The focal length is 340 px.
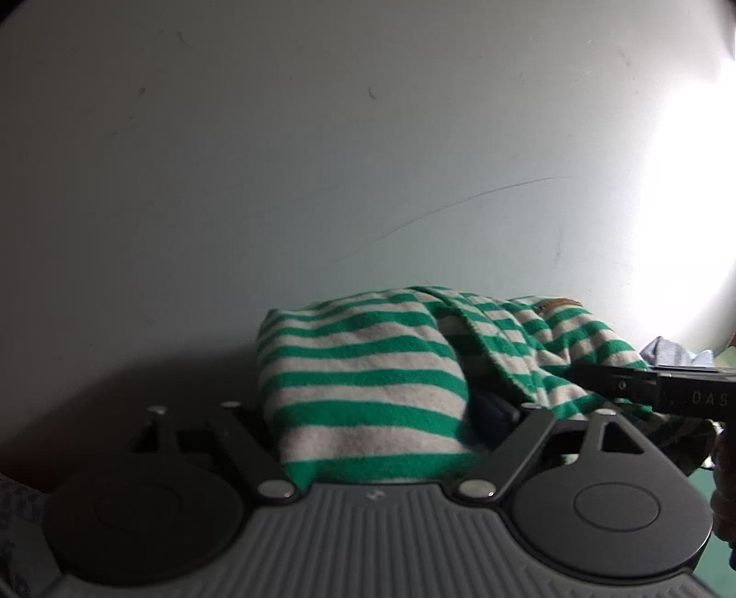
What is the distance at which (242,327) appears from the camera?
0.862 feet

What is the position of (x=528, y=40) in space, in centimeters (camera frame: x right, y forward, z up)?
(12.4, 19.9, 22.2)

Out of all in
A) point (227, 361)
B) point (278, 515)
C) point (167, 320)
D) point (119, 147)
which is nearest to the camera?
point (278, 515)

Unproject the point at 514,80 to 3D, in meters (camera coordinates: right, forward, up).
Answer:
(0.111, 0.218, 0.185)

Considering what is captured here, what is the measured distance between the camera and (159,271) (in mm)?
218

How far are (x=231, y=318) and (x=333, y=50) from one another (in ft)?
0.703

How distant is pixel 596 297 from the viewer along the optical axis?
0.388 meters

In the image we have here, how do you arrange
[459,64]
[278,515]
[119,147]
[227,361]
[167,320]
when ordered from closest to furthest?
[278,515], [119,147], [459,64], [167,320], [227,361]

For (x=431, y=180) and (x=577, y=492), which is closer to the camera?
(x=577, y=492)

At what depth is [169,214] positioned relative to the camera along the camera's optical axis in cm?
20.1

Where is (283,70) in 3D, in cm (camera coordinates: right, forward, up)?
(-6.2, 17.6, 15.3)

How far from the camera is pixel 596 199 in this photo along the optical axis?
30.6cm

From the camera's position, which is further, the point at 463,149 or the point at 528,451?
the point at 463,149

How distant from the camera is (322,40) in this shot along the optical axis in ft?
0.563

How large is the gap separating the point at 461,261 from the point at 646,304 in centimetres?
40.6

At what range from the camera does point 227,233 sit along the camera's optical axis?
8.77 inches

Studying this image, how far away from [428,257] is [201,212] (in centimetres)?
18.3

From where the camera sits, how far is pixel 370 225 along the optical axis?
0.253 meters

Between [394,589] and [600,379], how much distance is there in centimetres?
16.5

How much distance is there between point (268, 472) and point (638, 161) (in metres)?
0.458

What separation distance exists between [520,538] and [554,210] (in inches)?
12.56

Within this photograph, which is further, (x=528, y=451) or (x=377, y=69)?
(x=377, y=69)

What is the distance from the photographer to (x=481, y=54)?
0.661 ft
